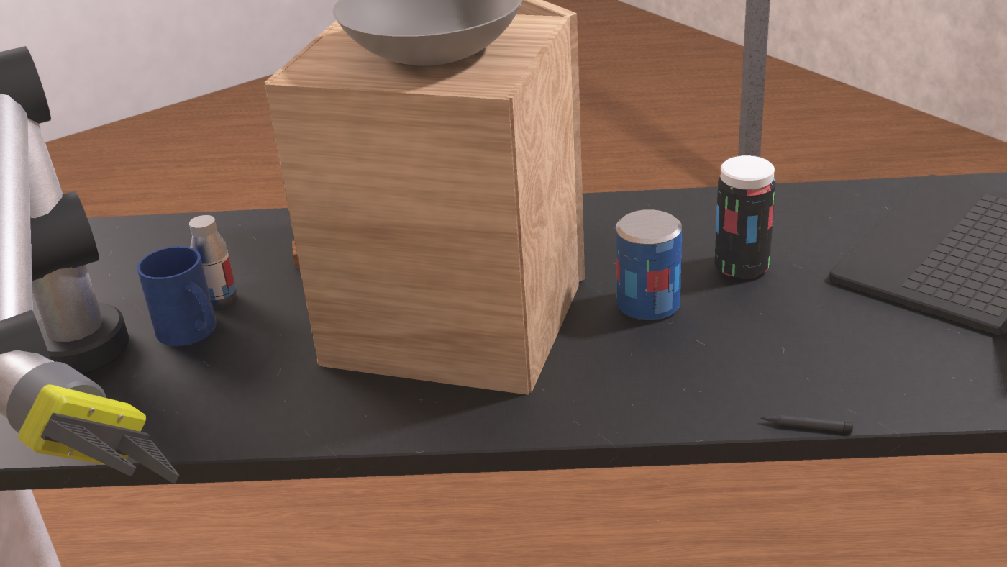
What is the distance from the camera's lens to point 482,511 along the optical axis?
7.848 feet

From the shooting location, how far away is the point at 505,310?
1.161 metres

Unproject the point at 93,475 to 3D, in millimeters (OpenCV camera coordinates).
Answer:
(-420, 197, 1168)

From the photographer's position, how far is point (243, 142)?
401.1cm

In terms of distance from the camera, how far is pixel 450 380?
1.235 m

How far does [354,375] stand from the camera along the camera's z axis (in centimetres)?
126.2

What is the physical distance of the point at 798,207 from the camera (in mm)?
1510

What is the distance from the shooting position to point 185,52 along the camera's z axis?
4.285 m

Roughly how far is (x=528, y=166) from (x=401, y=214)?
0.136 m

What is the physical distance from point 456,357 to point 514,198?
0.215m

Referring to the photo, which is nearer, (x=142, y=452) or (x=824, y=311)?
(x=142, y=452)

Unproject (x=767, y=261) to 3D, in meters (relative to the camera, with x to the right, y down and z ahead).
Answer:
(0.316, -0.026, 1.368)

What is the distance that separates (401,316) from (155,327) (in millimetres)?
323

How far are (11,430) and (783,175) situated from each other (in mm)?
2758

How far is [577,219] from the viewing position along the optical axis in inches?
52.81

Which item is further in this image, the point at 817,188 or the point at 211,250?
the point at 817,188

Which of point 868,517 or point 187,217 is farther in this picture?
point 868,517
